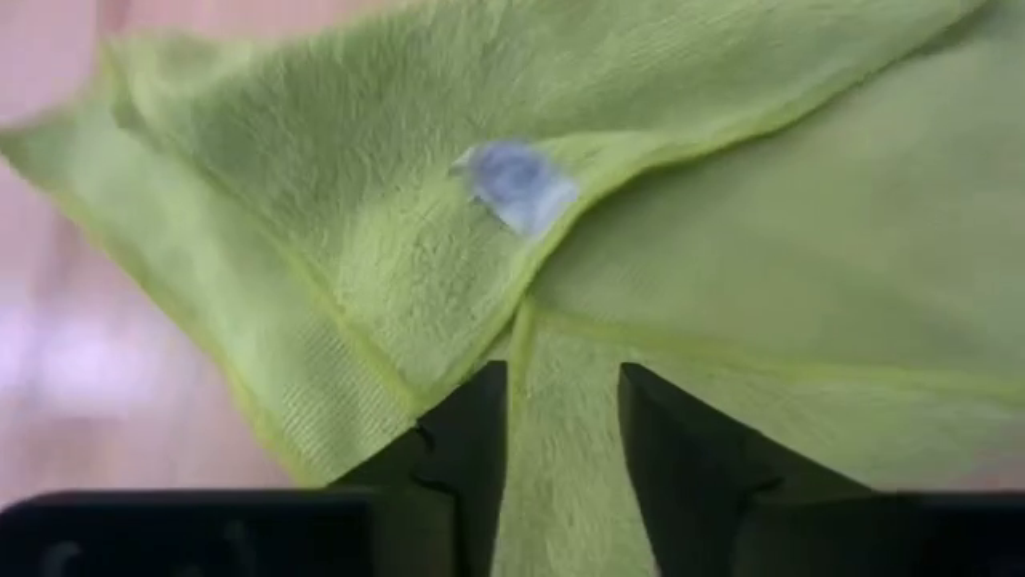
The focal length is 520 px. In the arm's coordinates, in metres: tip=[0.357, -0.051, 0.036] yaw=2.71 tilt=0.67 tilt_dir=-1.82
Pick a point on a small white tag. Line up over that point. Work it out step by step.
Small white tag: at (513, 181)
Where the gripper would land: (572, 399)
Offset right in the picture ≈ -0.014 m
Offset up in the picture ≈ 0.061 m
Picture right, in the arm's axes = (cos(yaw), sin(yaw)) = (cos(2.71), sin(2.71)) = (-0.908, 0.418)
Picture up, in the arm's axes = (-sin(yaw), cos(yaw)) = (-0.418, -0.908)
Move = offset right × picture right + offset up × picture up = -0.014 × (-0.908, 0.418) + 0.061 × (-0.418, -0.908) = (-0.013, -0.061) m
Target = tip + move = (0.357, -0.051) + (-0.013, -0.061) = (0.344, -0.112) m
Distance to move = √((-0.013)² + (-0.061)²) = 0.062 m
Lined up before the move (within 0.02 m)? 0.062 ≥ 0.02, so no
